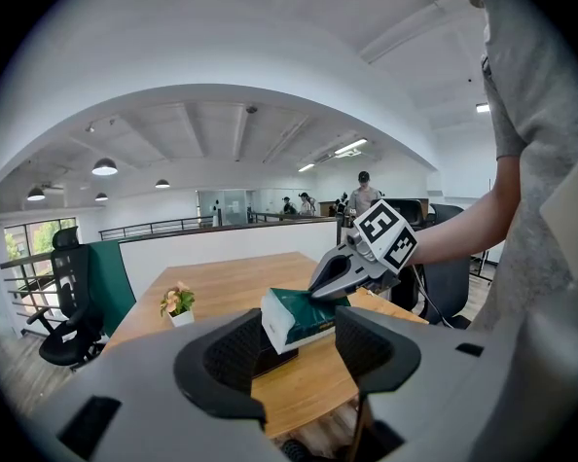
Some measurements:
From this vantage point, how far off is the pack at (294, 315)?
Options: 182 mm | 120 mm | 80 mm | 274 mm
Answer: 182 mm
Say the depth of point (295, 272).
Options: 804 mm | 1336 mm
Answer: 804 mm
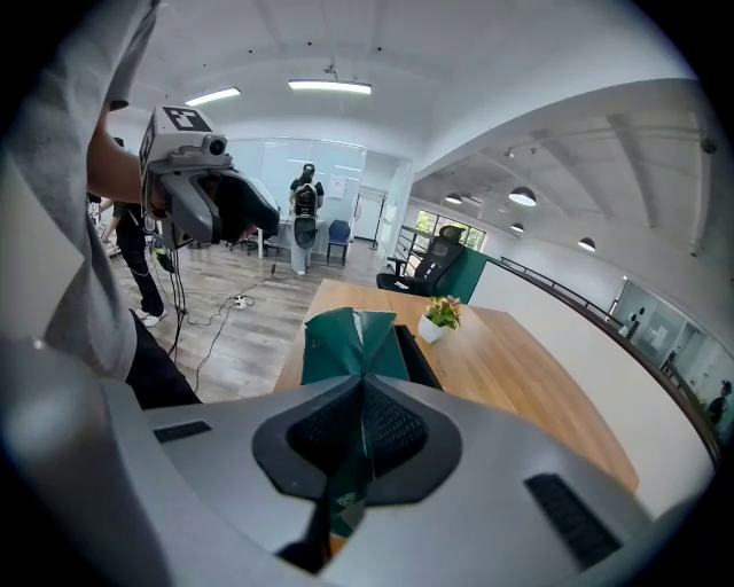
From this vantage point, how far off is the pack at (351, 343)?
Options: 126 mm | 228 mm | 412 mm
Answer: 126 mm
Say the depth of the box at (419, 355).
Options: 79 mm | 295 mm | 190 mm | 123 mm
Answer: 295 mm
